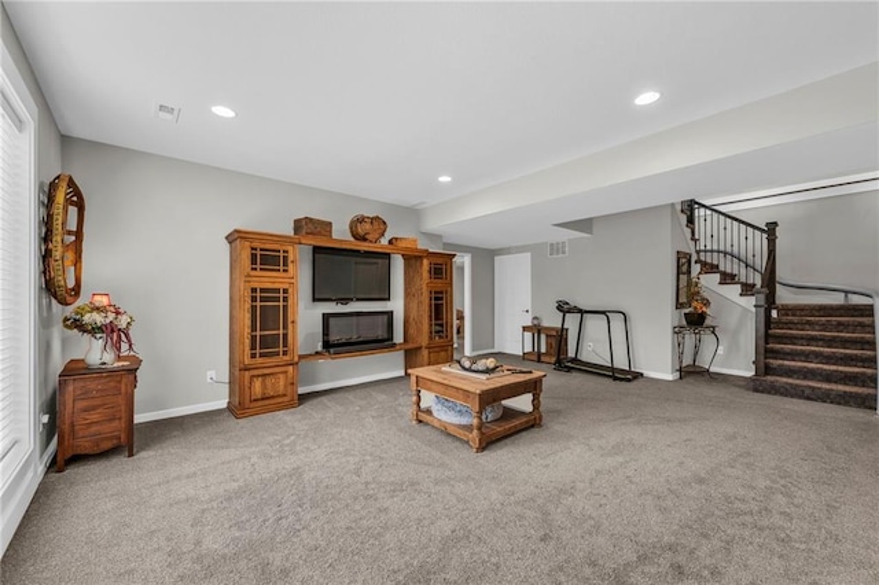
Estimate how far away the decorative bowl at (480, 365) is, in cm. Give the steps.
Opposite edges: (456, 363), (500, 365)
Real span ≈ 39.4 cm
Apparent span = √((500 − 456)² + (365 − 363)²) = 44 px
Focal length ≈ 390 px
Depth = focal length × real span ÷ apparent span = 390 × 39.4 ÷ 44 = 349.2 cm
